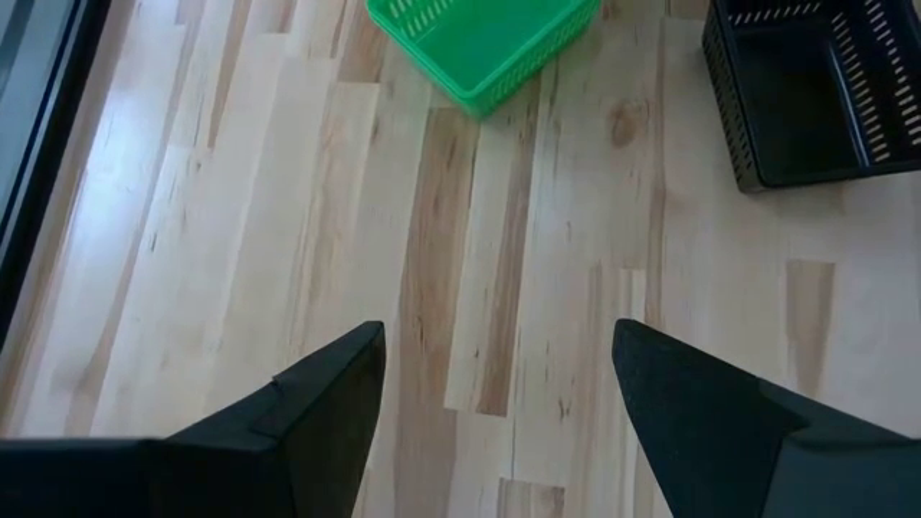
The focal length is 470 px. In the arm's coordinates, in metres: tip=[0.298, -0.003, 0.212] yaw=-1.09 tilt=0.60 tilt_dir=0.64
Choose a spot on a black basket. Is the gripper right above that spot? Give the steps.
Black basket: at (813, 62)
Spot straight below the gripper: (515, 367)
Gap right in the picture ≈ 0.233 m
Gap up in the picture ≈ 0.224 m
Picture right, in the arm's axes = (cos(yaw), sin(yaw)) = (cos(-1.09), sin(-1.09)) = (0.462, -0.887)
Picture up, in the arm's axes = (-sin(yaw), cos(yaw)) = (0.887, 0.462)
Move = gap right × picture right + gap up × picture up = 0.233 × (0.462, -0.887) + 0.224 × (0.887, 0.462) = (0.306, -0.103) m
Goal = tip + move = (0.298, -0.003) + (0.306, -0.103) = (0.604, -0.106) m
Distance to move = √(0.306² + (-0.103)²) = 0.323 m
Lined up (within 0.02 m)? 0.323 ≥ 0.02, so no
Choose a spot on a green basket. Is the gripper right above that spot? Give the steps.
Green basket: at (481, 42)
Spot straight below the gripper: (515, 367)
Gap right in the picture ≈ -0.020 m
Gap up in the picture ≈ 0.262 m
Picture right, in the arm's axes = (cos(yaw), sin(yaw)) = (cos(-1.09), sin(-1.09)) = (0.462, -0.887)
Picture up, in the arm's axes = (-sin(yaw), cos(yaw)) = (0.887, 0.462)
Move = gap right × picture right + gap up × picture up = -0.020 × (0.462, -0.887) + 0.262 × (0.887, 0.462) = (0.223, 0.139) m
Goal = tip + move = (0.298, -0.003) + (0.223, 0.139) = (0.521, 0.136) m
Distance to move = √(0.223² + 0.139²) = 0.263 m
Lined up (within 0.02 m)? 0.263 ≥ 0.02, so no
